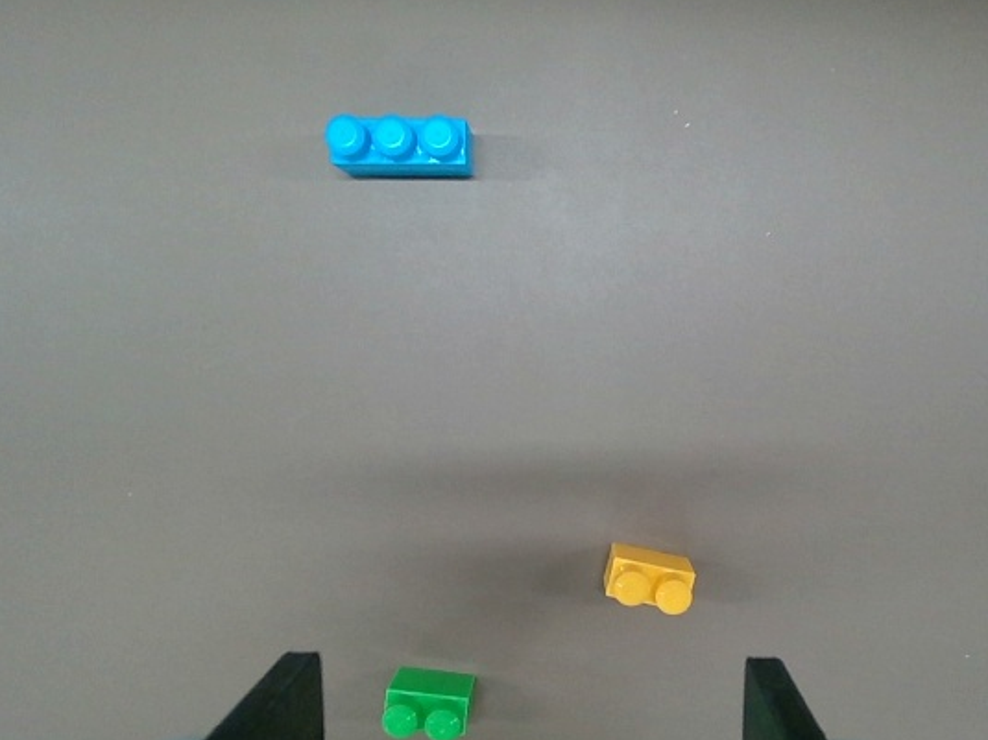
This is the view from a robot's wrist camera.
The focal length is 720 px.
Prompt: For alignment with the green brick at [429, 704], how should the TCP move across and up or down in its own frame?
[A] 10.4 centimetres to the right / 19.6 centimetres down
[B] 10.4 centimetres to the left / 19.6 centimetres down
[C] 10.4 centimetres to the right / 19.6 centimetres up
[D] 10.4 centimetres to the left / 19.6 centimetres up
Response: [B]

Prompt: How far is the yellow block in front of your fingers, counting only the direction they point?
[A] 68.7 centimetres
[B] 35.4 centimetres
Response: [B]

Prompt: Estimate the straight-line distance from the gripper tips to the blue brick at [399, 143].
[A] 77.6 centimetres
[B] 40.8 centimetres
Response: [B]

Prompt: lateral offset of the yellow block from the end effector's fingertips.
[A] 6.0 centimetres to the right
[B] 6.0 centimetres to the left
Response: [A]

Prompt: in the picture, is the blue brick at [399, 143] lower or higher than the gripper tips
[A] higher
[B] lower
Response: [A]

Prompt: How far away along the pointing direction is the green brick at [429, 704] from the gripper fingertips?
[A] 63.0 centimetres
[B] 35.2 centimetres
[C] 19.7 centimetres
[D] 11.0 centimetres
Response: [B]

